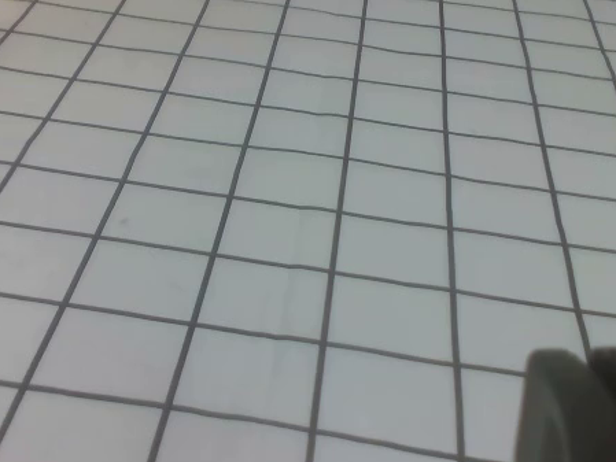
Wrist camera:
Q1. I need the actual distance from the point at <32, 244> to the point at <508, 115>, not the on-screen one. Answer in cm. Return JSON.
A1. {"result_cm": 25.0}

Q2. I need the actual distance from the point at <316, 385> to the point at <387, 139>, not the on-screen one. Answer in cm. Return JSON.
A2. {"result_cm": 16.5}

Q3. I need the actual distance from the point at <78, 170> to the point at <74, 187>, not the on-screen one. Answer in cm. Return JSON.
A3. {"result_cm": 1.2}

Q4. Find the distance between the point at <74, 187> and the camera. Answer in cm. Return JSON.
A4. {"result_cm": 35.6}

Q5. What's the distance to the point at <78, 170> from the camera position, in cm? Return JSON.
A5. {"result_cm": 36.5}

